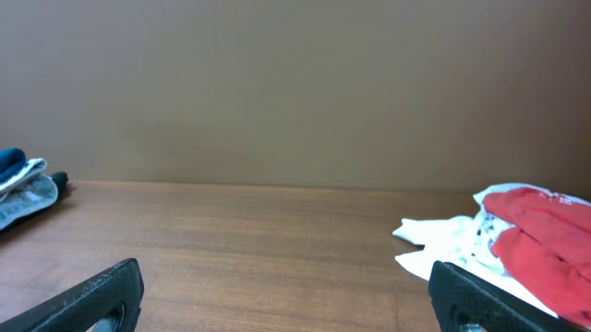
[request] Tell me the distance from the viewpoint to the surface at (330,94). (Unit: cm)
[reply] The surface at (330,94) sits about 56.0 cm away.
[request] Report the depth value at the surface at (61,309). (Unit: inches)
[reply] Somewhere near 2.4 in.
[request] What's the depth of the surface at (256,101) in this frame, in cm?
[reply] It's about 58.7 cm away.
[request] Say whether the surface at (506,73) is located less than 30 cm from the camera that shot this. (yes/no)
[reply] No.
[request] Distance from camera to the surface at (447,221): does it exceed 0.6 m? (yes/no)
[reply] No.
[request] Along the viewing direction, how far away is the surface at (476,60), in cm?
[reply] 50.2 cm from the camera.
